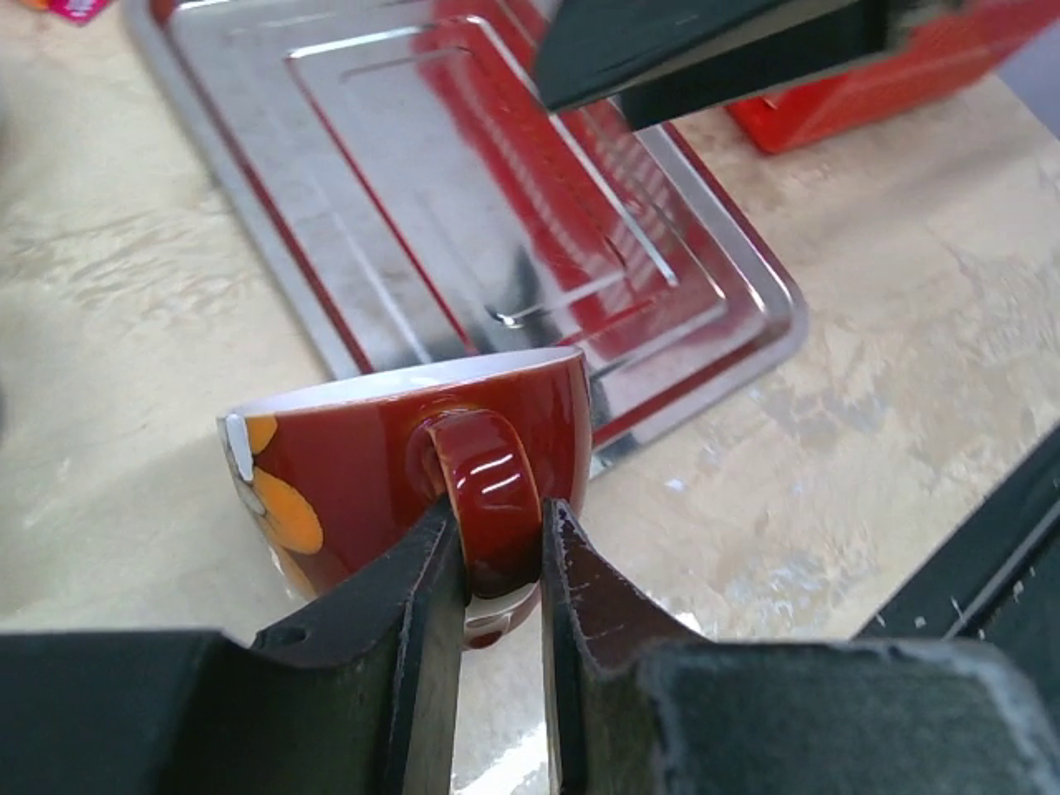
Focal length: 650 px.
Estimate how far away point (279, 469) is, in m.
0.145
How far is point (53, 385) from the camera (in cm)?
25.4
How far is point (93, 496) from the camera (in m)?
0.243
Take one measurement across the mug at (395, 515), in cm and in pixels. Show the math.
Physical size ≈ 8.2 cm
Edge pixels: (267, 537), (587, 483)
Size in the image = sqrt((587 - 267)^2 + (537 - 483)^2) = 325 px
